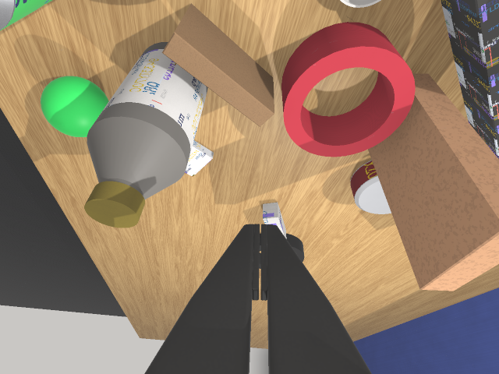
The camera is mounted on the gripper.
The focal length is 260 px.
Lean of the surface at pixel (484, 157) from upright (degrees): 0
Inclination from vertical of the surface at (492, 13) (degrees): 90
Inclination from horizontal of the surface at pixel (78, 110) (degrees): 43
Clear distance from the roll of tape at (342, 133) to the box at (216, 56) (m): 0.009
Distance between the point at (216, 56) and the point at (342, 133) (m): 0.143
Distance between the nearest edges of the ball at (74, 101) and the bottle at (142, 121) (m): 0.031
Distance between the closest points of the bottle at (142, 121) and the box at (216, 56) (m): 0.014
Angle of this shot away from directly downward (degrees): 50
